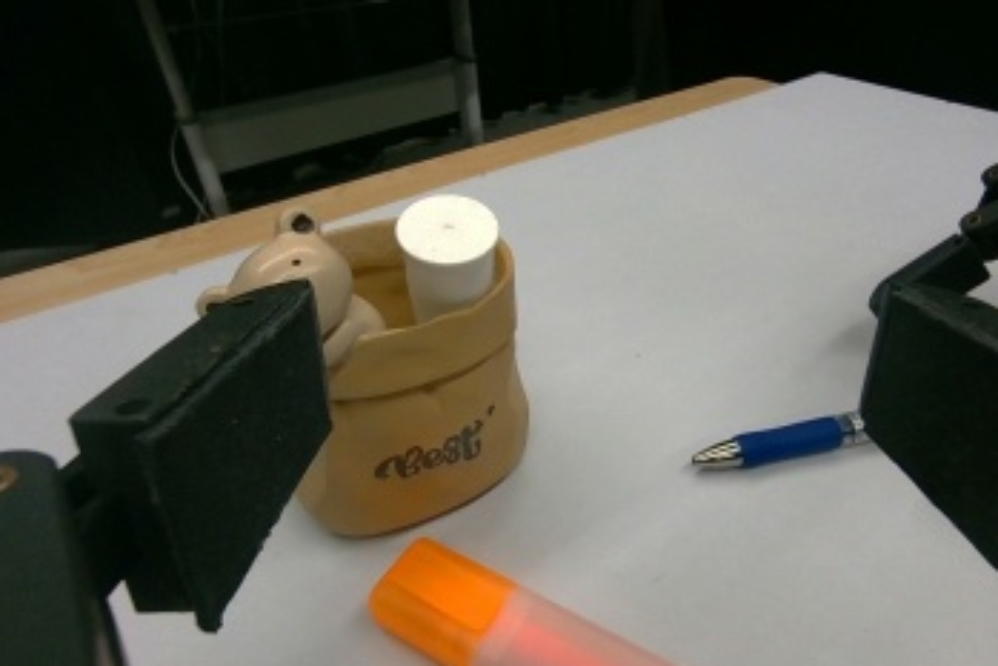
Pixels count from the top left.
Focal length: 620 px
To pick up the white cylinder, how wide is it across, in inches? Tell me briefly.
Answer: 1 inch, roughly.
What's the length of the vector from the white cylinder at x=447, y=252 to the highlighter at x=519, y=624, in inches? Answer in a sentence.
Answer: The distance is about 4 inches.
